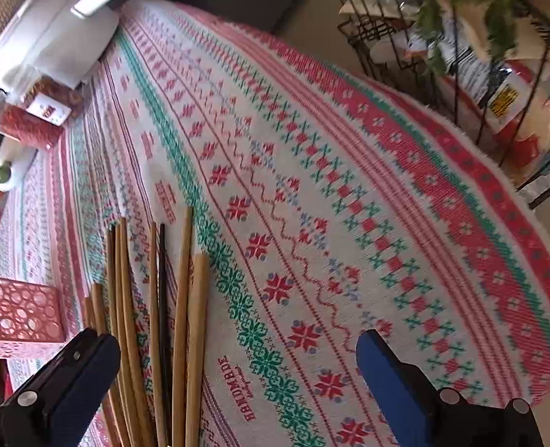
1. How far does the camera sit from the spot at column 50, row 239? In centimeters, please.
28.9 cm
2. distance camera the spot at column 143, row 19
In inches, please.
13.7 in
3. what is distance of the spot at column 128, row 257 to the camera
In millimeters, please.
211 mm
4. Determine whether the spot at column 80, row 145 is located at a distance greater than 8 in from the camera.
Yes
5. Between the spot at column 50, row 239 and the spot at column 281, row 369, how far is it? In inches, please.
12.8 in
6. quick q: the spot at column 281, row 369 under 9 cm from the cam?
No
